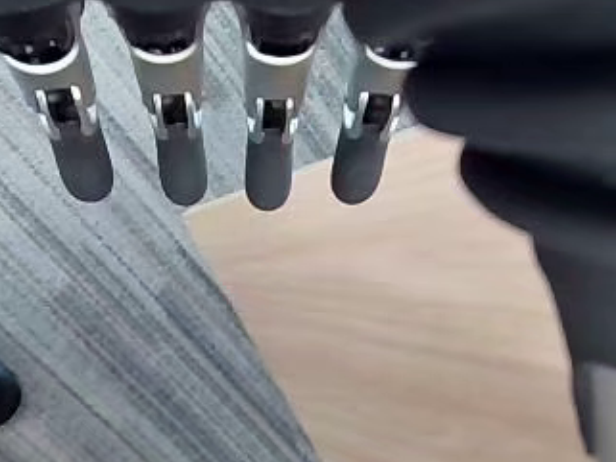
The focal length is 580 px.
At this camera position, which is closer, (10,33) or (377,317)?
(10,33)

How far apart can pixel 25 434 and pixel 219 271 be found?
249 millimetres

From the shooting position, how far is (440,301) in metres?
0.346

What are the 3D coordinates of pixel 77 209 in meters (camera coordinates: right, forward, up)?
(-0.233, 0.574, 0.021)

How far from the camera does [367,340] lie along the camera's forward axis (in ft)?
1.413

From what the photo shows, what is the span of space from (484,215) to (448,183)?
0.023m

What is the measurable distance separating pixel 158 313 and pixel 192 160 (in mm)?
480

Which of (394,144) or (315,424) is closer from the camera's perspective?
(394,144)

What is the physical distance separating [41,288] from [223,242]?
19.0 centimetres

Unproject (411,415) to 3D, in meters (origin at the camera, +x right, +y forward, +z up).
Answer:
(0.079, 0.440, -0.141)

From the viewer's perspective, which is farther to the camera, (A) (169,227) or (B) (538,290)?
(A) (169,227)

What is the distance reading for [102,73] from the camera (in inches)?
23.72

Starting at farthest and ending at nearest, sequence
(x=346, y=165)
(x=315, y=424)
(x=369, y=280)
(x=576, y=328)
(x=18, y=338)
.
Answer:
1. (x=315, y=424)
2. (x=18, y=338)
3. (x=369, y=280)
4. (x=346, y=165)
5. (x=576, y=328)

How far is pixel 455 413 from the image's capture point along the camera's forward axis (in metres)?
0.396

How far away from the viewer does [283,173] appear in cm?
17.4

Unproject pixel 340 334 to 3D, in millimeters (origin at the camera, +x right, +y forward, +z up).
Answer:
(26, 457, -82)

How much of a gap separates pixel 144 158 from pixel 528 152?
0.604m

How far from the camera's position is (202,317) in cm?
63.6

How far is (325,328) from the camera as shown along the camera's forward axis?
18.51 inches

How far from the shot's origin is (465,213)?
0.974 feet

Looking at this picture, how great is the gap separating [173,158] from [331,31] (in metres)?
0.656

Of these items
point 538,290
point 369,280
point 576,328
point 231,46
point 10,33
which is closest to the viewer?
point 576,328

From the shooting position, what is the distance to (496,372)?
13.46 inches
